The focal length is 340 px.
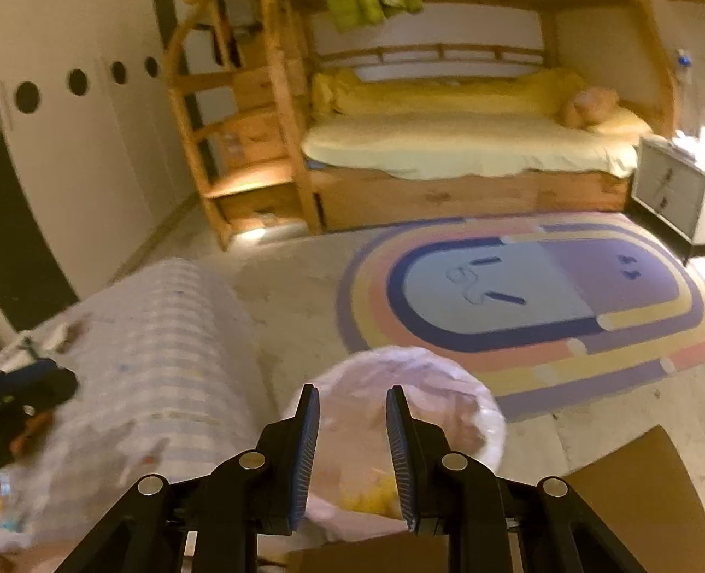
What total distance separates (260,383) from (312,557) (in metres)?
0.390

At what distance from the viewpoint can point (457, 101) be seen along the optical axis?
186.4 cm

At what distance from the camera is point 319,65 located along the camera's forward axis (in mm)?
2054

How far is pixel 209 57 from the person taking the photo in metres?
2.035

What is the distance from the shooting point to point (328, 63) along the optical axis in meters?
2.122

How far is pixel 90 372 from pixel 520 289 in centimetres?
104.2

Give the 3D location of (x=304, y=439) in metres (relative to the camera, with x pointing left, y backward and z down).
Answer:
(0.013, -0.085, 0.042)

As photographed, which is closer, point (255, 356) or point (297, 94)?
point (255, 356)

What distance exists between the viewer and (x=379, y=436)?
49.6cm

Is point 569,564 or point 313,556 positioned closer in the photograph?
point 569,564

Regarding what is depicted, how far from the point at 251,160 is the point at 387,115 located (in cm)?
77.3

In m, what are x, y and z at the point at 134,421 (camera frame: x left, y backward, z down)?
(0.205, -0.248, 0.121)

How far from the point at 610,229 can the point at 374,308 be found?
3.664 feet

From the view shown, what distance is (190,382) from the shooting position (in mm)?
308

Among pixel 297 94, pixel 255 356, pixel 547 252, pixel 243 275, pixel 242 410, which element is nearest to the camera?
pixel 242 410

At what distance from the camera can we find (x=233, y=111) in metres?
2.345

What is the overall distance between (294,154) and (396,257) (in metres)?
0.556

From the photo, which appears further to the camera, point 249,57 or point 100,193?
point 249,57

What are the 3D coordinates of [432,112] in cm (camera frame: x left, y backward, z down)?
(-46.8, -177.0, -103.7)

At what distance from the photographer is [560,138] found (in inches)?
47.51

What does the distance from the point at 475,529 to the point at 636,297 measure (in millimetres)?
1177

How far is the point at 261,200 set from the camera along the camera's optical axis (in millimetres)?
1482

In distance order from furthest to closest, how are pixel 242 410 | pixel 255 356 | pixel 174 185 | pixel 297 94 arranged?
pixel 174 185
pixel 297 94
pixel 255 356
pixel 242 410
